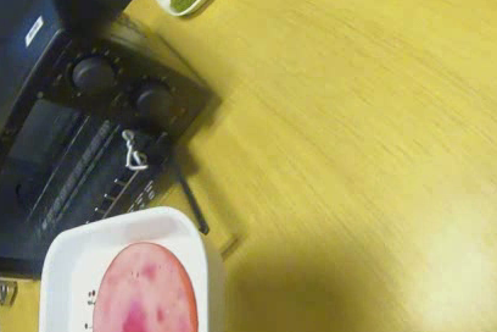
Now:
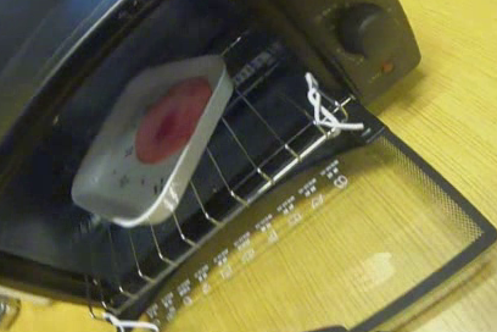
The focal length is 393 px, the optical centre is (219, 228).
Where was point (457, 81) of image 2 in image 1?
[238, 104]
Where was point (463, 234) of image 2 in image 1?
[223, 221]
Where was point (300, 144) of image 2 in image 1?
[133, 172]
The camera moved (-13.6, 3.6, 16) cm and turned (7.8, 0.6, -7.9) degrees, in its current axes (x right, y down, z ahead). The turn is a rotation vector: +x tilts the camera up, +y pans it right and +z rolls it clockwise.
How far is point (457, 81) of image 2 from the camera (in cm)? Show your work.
In image 1: (238, 104)
Lens distortion: too large to triangulate
Estimated depth ≈ 22.8 cm
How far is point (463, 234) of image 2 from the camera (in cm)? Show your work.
In image 1: (223, 221)
Lens distortion: too large to triangulate
Estimated depth ≈ 18.6 cm
